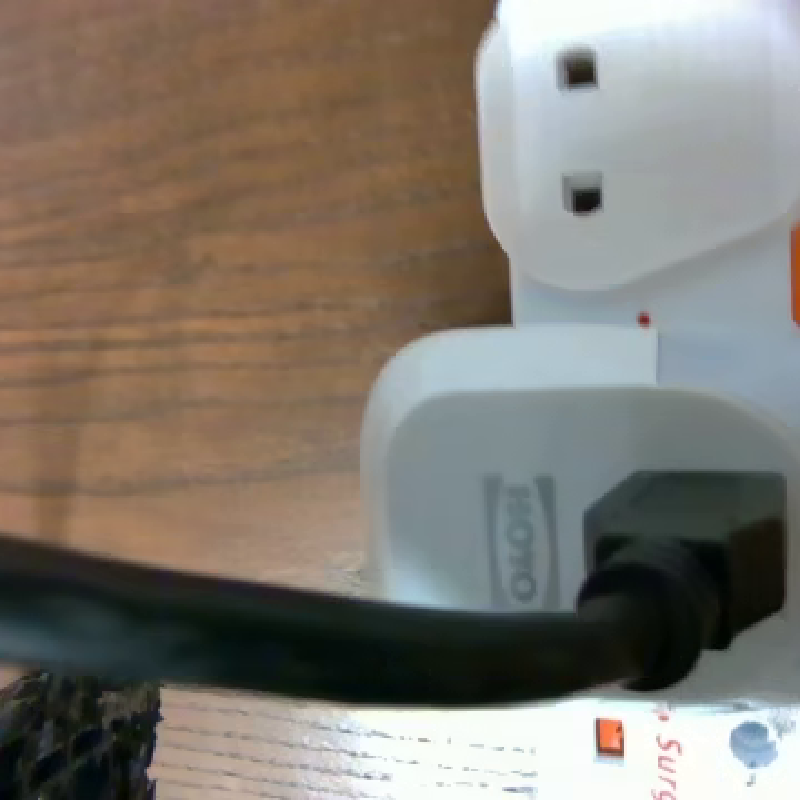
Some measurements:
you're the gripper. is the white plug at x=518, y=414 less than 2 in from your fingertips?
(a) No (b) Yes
b

